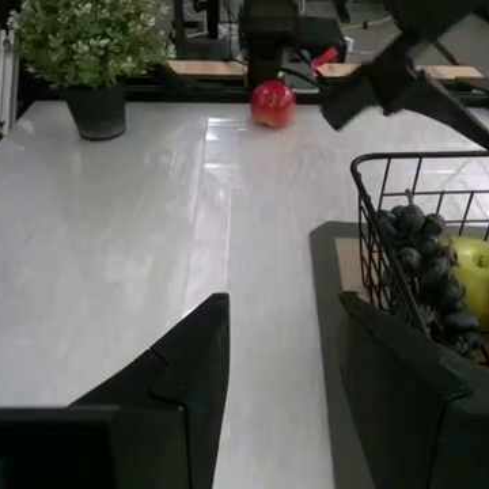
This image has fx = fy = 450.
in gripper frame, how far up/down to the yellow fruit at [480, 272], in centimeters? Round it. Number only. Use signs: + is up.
-8

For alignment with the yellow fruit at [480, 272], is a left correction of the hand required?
no

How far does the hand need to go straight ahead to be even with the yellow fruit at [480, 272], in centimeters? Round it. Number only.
20

